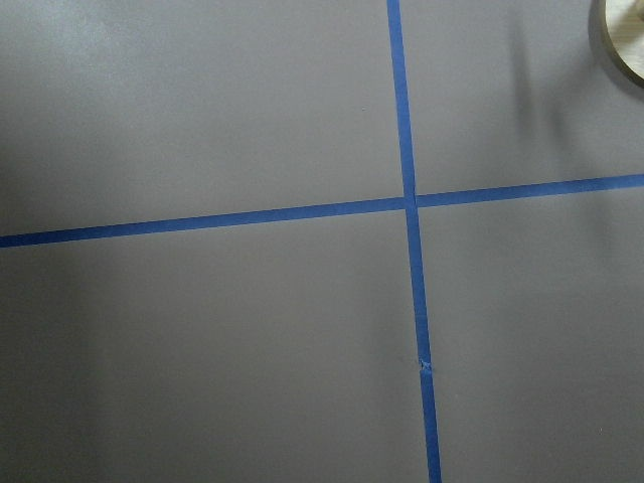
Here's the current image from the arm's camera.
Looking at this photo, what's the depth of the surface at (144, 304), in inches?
15.5
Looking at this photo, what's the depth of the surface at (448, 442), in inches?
14.9
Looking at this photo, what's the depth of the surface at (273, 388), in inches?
15.3
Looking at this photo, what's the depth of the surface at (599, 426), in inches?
14.5
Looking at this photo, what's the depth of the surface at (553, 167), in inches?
14.4
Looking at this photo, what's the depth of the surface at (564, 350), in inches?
14.5
